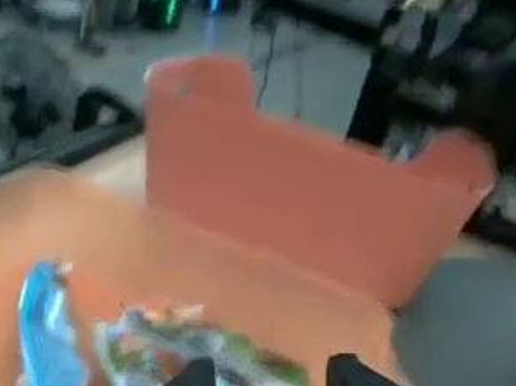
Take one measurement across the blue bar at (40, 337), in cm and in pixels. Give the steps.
Actual size ~ 3.1 cm
Endpoints: (18, 337), (77, 337)
Size in the image = 77 - 18 = 59 px
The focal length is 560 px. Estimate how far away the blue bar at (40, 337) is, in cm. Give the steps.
Distance = focal length * actual size / size in the image = 560 * 3.1 / 59 = 29.4 cm
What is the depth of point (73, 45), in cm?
384.6
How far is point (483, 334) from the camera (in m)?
0.45
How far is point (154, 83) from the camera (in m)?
0.41
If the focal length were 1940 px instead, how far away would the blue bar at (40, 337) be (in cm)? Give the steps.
Distance = focal length * actual size / size in the image = 1940 * 3.1 / 59 = 101.9 cm
